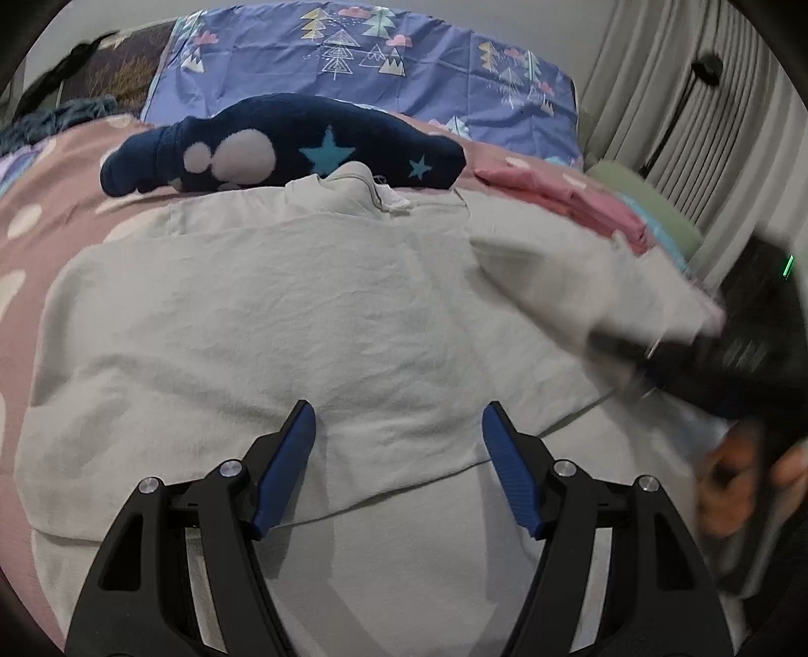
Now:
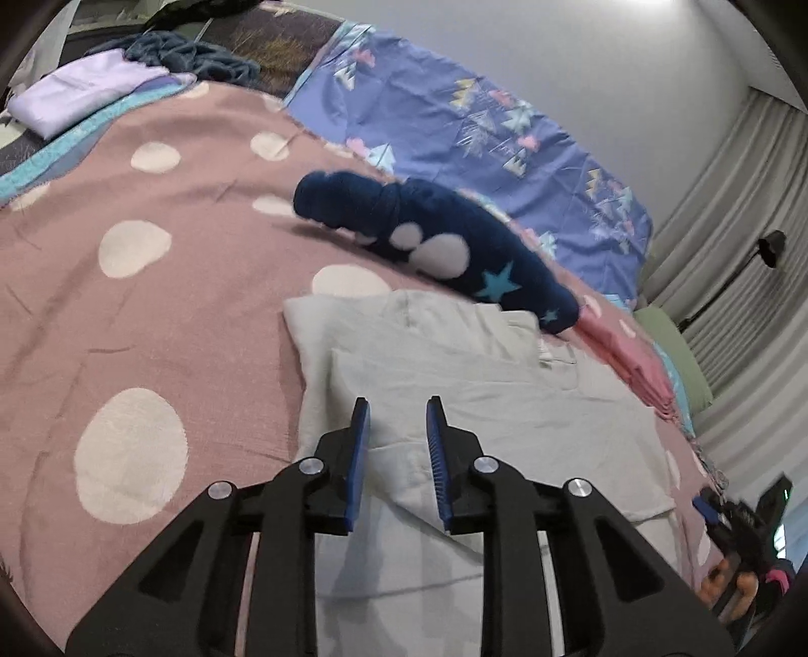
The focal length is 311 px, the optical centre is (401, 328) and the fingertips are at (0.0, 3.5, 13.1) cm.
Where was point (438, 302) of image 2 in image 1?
[219, 199]
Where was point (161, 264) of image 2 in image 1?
[18, 296]
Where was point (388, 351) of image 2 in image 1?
[134, 266]
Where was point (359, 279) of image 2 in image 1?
[142, 218]
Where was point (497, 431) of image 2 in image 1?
[279, 310]
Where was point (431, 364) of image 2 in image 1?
[182, 260]
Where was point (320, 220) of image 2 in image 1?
[131, 189]
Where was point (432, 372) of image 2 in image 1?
[182, 267]
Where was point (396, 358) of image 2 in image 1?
[141, 269]
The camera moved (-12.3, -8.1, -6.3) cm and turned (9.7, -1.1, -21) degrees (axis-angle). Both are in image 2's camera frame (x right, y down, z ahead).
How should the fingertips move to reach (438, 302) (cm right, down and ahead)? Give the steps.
Same point in image 1: (219, 199)
Lens distortion: too large to triangulate
Estimated depth: about 26.7 cm
Right of the camera = (x - centre x) * depth / focal length = (438 - 401) * 26.7 / 311 = 3.2 cm
Down from the camera = (y - centre y) * depth / focal length = (302 - 328) * 26.7 / 311 = -2.2 cm
From the fingertips = (right, down, depth) - fingertips = (3.2, -2.2, 26.7) - (0.0, 3.5, 13.1) = (3.2, -5.7, 13.6) cm
Between the fingers? no
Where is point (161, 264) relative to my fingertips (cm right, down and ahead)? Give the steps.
Same point in image 1: (18, 296)
Lens distortion: too large to triangulate
Estimated depth: about 18.1 cm
Right of the camera: about -18.3 cm
Down from the camera: about -4.9 cm
From the fingertips = (right, down, depth) - fingertips = (-18.3, -4.9, 18.1) - (0.0, 3.5, 13.1) = (-18.3, -8.4, 5.0) cm
Between the fingers? no
